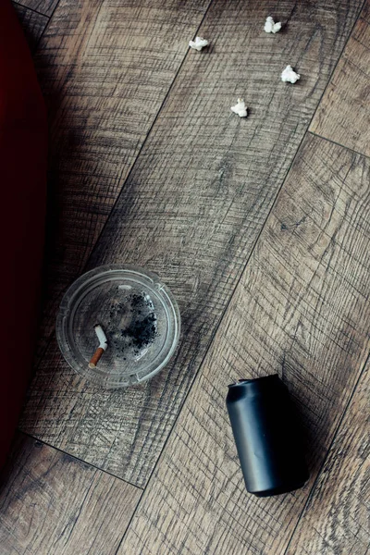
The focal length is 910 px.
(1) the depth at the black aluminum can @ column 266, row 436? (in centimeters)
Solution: Maybe 89.7 centimeters.
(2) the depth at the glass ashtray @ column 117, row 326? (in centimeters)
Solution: Maybe 99.5 centimeters.
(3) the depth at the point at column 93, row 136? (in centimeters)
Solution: Maybe 103.2 centimeters.
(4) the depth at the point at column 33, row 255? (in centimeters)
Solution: Maybe 97.3 centimeters.
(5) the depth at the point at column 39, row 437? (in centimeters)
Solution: Maybe 98.9 centimeters.
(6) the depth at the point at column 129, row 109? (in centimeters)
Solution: Maybe 103.0 centimeters.
